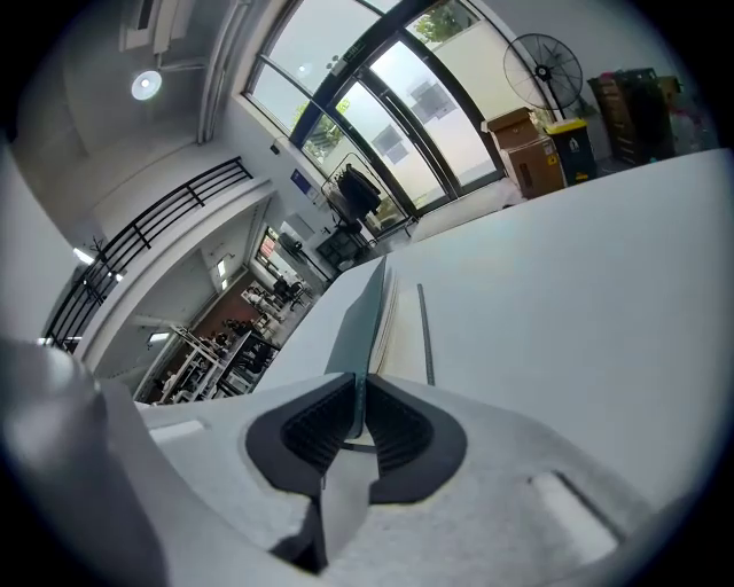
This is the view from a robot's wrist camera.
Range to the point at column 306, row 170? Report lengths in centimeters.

269.9

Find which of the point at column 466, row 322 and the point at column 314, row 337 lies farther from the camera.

point at column 314, row 337

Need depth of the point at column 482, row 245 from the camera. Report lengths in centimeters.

22.0

